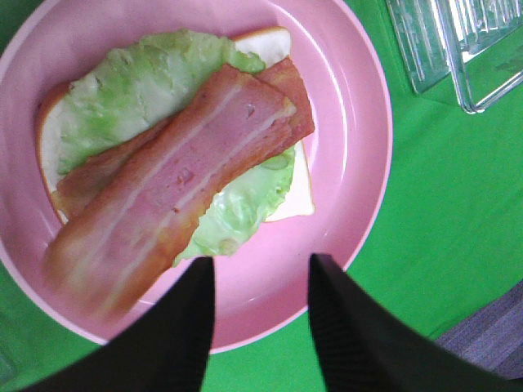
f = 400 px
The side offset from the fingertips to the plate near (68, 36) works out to 8.0 cm to the left.
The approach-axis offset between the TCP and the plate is 8.1 cm.
